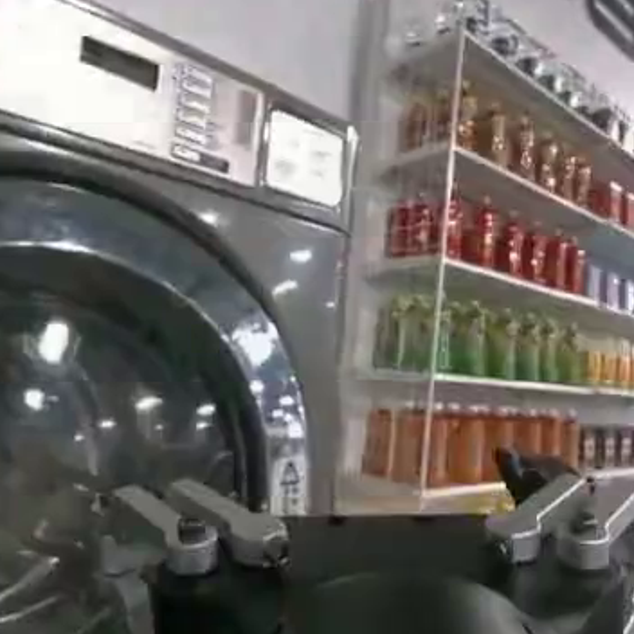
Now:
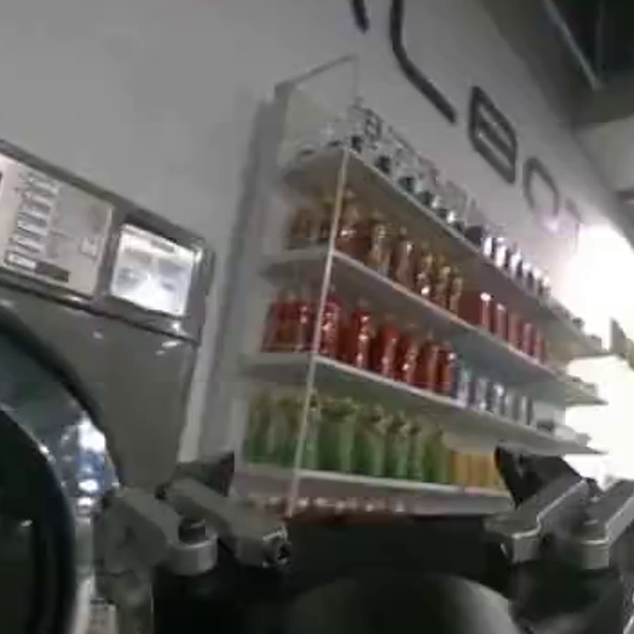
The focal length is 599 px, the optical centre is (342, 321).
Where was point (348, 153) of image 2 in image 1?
[464, 37]
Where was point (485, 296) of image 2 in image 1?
[615, 186]
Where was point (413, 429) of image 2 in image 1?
[544, 331]
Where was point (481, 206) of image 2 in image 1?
[603, 86]
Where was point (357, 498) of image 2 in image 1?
[491, 401]
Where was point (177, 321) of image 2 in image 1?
[330, 210]
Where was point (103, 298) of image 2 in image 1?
[261, 188]
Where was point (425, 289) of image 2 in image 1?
[551, 181]
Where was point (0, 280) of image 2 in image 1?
[170, 173]
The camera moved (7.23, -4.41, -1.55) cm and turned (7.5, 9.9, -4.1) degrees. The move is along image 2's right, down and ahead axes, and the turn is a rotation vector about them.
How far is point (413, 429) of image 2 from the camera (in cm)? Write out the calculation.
In image 1: (544, 331)
Lens distortion: small
Without the rotation = (544, 331) rotated by (-7.5, -9.9, 4.1) degrees = (432, 419)
Shift in x = 432 − 413 = 19 px
Pixels from centre = 432 − 342 = 90 px
Depth = (focal length × move right − pixels from centre × move ahead) ÷ shift = (599 × 7.23 − 90 × (-1.55)) ÷ 19 = (4330.77 − (-139.5)) ÷ 19 = 4470.27 ÷ 19 = 235.3 cm
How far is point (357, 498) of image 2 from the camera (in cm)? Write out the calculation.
In image 1: (491, 401)
Lens distortion: small
Without the rotation = (491, 401) rotated by (-7.5, -9.9, 4.1) degrees = (378, 486)
Shift in x = 378 − 357 = 21 px
Pixels from centre = 378 − 342 = 36 px
Depth = (focal length × move right − pixels from centre × move ahead) ÷ shift = (599 × 7.23 − 36 × (-1.55)) ÷ 21 = (4330.77 − (-55.8)) ÷ 21 = 4386.57 ÷ 21 = 208.9 cm
